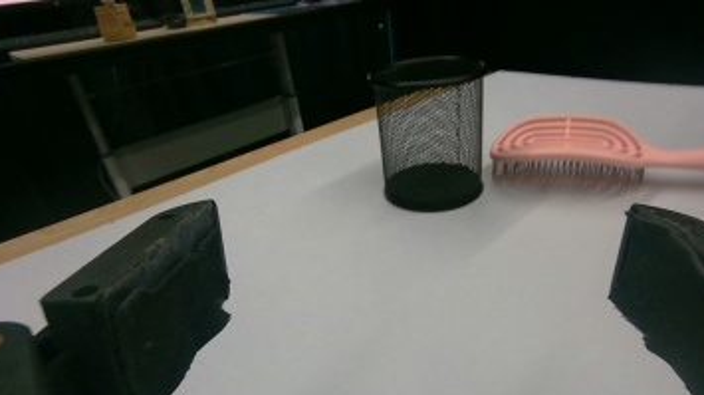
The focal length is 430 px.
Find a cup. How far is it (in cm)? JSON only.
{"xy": [429, 135], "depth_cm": 30.3}
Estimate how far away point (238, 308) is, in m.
0.258
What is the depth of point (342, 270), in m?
0.281
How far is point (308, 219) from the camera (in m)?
0.347
